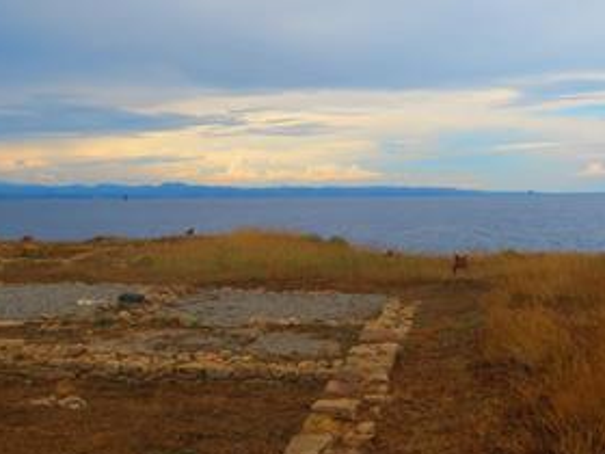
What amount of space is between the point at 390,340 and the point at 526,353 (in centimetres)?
268

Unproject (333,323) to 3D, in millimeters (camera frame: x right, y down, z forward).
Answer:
(504, 1550, 12683)

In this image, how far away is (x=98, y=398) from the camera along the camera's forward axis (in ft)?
27.4

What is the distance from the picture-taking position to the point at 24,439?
6938mm

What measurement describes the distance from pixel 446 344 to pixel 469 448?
4581 millimetres

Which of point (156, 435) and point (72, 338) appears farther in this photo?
point (72, 338)

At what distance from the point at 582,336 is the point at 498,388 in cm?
167

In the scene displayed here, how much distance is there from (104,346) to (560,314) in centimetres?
625

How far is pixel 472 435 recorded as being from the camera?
246 inches

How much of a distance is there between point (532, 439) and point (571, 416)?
1.10ft

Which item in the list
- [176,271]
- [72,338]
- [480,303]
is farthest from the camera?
[176,271]

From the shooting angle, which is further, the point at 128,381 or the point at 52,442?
the point at 128,381

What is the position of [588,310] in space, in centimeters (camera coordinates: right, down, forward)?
(401, 116, 1099)

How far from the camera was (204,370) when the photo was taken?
900 cm

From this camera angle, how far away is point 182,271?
20.2 m

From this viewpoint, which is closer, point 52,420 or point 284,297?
point 52,420

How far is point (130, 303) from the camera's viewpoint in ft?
46.3

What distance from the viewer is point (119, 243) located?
31.4 meters

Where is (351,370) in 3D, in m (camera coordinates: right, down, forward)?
(0.54, 1.58, 8.70)

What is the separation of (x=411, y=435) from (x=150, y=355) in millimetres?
4167

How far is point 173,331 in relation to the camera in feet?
39.1

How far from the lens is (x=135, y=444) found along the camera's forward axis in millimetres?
6770

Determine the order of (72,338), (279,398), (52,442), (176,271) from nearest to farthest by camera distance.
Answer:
(52,442) → (279,398) → (72,338) → (176,271)
